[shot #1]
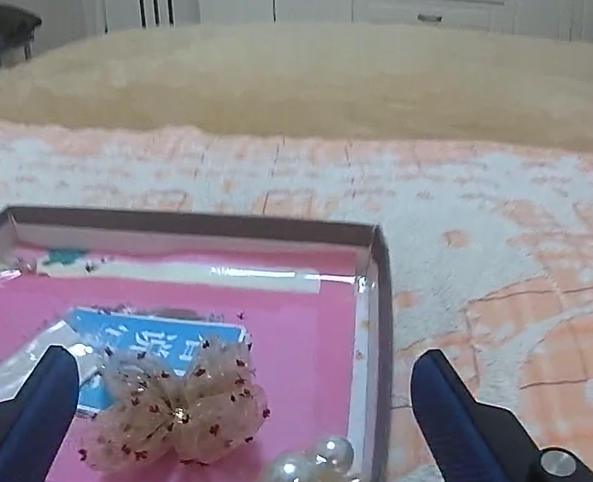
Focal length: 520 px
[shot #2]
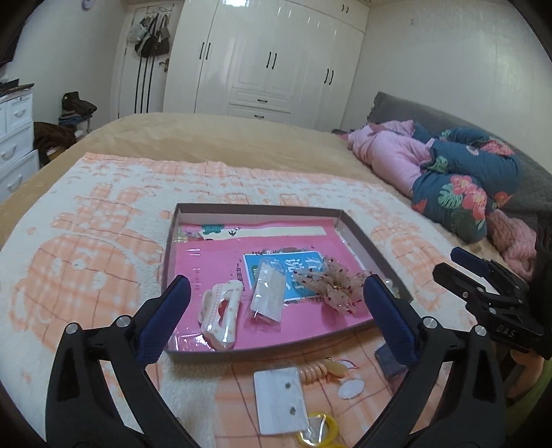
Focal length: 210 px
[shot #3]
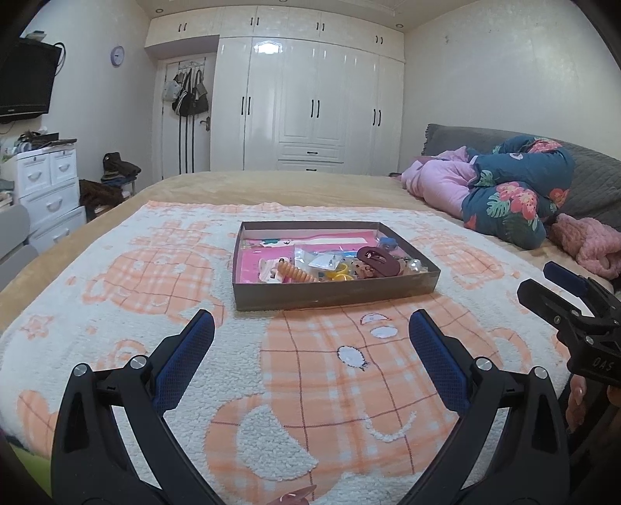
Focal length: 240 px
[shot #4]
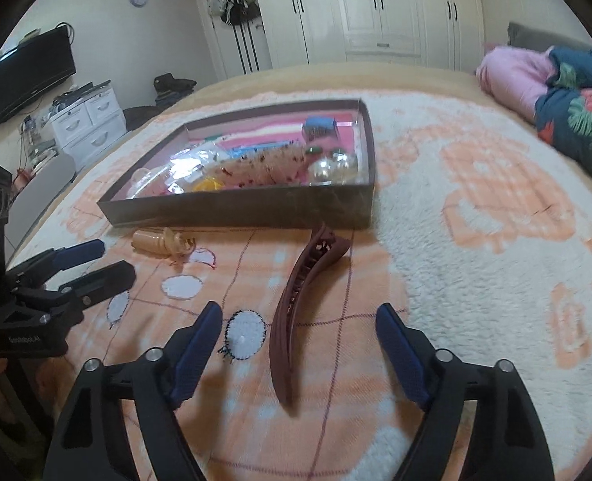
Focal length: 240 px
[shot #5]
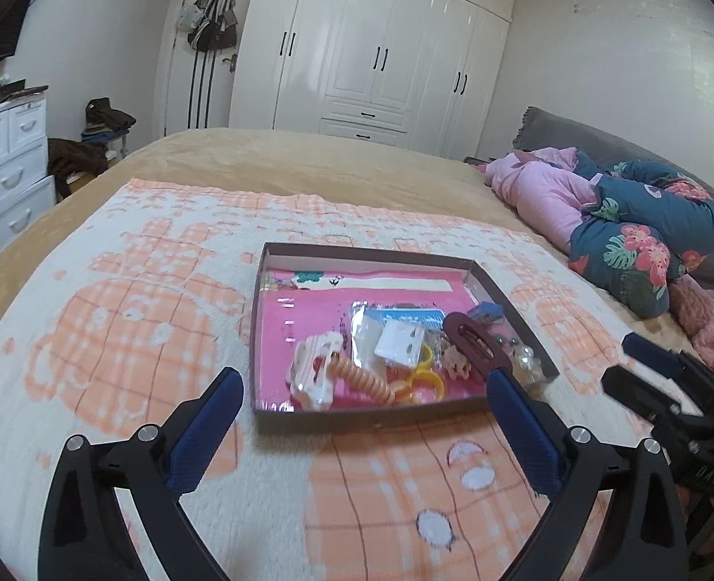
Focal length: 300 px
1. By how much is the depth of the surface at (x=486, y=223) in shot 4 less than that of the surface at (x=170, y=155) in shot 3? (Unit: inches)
101.8
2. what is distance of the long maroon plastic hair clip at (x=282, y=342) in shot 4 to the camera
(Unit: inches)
3.9
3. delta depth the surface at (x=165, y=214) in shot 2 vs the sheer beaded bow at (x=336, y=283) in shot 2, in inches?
2.7
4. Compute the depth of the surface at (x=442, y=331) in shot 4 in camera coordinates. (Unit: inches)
3.9
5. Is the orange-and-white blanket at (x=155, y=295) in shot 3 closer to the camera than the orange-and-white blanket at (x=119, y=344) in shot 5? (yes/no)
No
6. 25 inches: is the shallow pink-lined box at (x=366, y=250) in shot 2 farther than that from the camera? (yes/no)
No
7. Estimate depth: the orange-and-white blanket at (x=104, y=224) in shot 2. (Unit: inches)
10.1
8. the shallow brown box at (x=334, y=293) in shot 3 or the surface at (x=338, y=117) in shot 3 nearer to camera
shallow brown box at (x=334, y=293) in shot 3
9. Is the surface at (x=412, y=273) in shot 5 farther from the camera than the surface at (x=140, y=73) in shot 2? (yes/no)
No
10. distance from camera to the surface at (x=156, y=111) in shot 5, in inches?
86.0
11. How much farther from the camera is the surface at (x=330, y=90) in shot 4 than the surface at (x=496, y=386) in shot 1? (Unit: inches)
8.3
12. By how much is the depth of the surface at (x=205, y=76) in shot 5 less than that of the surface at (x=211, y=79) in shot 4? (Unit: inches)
18.7
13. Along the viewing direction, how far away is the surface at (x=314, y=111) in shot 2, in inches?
99.7
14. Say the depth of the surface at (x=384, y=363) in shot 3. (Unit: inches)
8.2
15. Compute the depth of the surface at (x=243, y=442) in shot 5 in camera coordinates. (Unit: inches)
7.5
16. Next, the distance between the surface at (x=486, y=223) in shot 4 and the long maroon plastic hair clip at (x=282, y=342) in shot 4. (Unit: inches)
6.8
